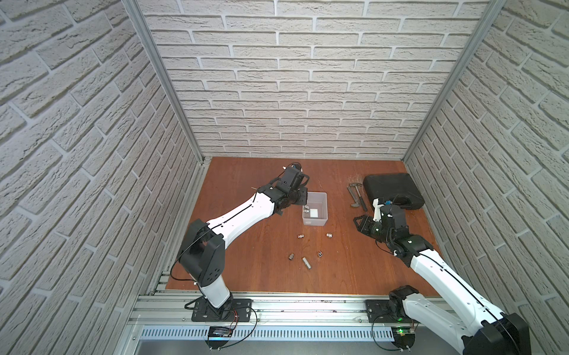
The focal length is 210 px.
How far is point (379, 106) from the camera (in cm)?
101.6
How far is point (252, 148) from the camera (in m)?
1.223
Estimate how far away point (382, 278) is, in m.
0.836
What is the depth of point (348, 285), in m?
0.814
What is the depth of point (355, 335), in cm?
71.7
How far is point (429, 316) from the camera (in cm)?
55.6
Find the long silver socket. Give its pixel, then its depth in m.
(305, 261), 0.860 m
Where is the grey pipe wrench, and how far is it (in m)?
(355, 204), 1.039 m
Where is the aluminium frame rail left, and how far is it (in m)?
(204, 164), 1.232 m
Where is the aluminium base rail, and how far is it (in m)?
(319, 318), 0.748 m
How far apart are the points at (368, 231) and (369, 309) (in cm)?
27.9
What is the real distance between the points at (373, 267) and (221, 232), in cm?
65.8
